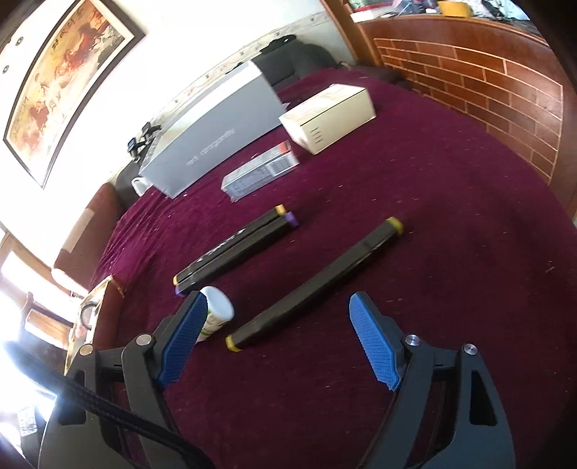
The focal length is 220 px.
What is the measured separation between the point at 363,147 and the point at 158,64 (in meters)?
1.645

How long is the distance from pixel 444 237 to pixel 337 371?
0.354 feet

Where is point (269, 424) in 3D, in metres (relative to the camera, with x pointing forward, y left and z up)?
(0.106, 0.005, -0.120)

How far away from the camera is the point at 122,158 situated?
144.0cm

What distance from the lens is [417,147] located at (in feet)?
0.552

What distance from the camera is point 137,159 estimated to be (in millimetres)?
1314

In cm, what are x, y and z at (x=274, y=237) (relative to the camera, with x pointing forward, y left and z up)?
(19.7, 0.2, 0.0)

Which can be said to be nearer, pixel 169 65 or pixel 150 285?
pixel 150 285

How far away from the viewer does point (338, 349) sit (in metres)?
0.118

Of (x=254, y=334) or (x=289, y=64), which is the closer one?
(x=254, y=334)

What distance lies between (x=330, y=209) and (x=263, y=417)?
16.9 cm

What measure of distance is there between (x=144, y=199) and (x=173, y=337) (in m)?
0.689

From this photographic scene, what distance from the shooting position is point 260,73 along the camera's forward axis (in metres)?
0.270

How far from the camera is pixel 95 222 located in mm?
1240

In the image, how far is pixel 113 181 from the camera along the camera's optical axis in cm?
153.3

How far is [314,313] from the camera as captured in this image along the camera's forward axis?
0.141 metres

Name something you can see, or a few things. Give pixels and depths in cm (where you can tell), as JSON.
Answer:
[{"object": "bottle", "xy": [216, 310], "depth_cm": 16.0}, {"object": "brick-patterned panel", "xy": [469, 83]}]

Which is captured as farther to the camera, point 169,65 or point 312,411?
point 169,65
